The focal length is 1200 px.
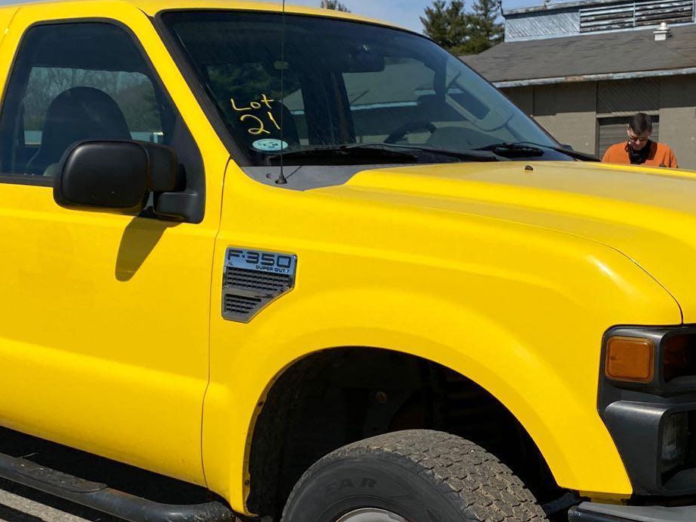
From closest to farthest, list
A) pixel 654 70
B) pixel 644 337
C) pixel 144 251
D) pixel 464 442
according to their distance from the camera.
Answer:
pixel 644 337 → pixel 464 442 → pixel 144 251 → pixel 654 70

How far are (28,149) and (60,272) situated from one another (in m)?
0.56

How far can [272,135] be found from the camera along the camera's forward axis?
3.83 metres

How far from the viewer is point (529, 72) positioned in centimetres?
3708

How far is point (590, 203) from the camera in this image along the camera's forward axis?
3216 millimetres

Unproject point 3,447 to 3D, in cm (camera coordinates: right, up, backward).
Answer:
(-172, -93, -589)

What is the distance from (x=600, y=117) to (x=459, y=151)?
3271 centimetres

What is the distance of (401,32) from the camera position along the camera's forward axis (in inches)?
194

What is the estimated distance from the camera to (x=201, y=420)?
3635 millimetres

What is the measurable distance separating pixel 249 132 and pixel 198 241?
0.40m

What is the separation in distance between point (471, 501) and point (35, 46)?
2.48m

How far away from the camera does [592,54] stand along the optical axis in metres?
37.6

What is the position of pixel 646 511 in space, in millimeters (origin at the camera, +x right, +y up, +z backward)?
(686, -577, -2766)

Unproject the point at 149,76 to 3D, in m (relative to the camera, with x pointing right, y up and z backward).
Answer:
(-0.65, 0.60, -3.97)

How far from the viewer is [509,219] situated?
121 inches

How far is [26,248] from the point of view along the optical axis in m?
4.14

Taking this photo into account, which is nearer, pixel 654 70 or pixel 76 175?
pixel 76 175

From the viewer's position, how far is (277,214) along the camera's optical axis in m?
3.45

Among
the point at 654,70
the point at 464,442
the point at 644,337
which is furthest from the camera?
the point at 654,70

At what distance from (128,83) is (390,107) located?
3.03ft

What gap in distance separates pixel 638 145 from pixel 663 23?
31.0 metres

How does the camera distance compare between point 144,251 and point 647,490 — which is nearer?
point 647,490

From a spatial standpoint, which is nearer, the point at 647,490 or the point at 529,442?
the point at 647,490
